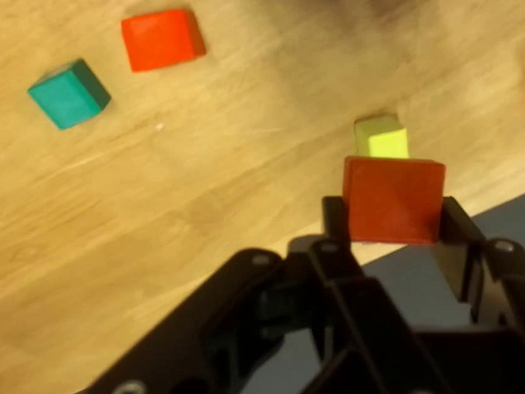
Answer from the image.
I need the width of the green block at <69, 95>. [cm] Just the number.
4.0
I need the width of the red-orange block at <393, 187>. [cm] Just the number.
3.4
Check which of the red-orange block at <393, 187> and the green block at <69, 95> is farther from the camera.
green block
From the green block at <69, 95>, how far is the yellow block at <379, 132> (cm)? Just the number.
20.9
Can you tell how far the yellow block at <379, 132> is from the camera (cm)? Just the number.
32.9
